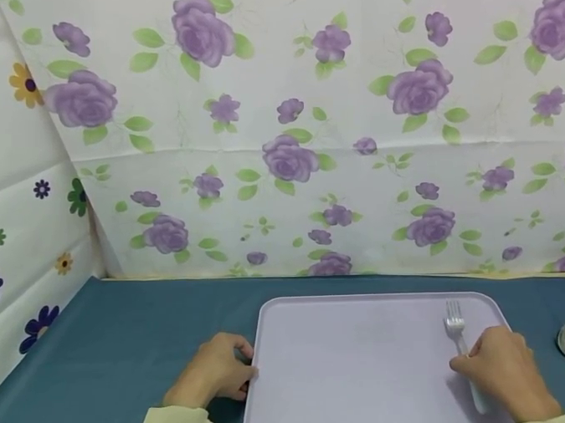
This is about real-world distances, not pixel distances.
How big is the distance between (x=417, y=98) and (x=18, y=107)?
19.71 inches

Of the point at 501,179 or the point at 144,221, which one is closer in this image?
the point at 501,179

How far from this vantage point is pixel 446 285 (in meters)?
0.711

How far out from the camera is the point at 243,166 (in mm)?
629

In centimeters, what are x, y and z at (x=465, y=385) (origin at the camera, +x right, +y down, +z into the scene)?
(23.4, 24.8, 50.0)

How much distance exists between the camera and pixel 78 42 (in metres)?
0.524

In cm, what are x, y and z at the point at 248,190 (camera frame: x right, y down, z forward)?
(-5.2, -3.6, 65.0)

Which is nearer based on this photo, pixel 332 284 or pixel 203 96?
pixel 203 96

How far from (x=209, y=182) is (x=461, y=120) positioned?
15.11 inches

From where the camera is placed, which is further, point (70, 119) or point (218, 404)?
point (70, 119)

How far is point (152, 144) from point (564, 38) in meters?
0.577

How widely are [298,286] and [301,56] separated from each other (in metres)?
0.416

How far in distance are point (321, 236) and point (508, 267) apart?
34.6cm

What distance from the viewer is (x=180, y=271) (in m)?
0.757

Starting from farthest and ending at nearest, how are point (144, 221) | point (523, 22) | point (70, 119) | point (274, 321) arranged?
point (144, 221)
point (274, 321)
point (70, 119)
point (523, 22)

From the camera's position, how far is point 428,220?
2.204ft

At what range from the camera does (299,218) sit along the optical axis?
67.8 cm

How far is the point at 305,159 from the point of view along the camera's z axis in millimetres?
614

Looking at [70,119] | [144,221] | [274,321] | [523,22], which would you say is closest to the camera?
[523,22]

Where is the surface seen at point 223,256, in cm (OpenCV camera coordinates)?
(-10.1, 8.8, 73.2)

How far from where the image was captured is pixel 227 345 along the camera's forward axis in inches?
19.73

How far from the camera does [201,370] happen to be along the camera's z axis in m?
0.445

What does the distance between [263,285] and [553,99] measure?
55.3 cm
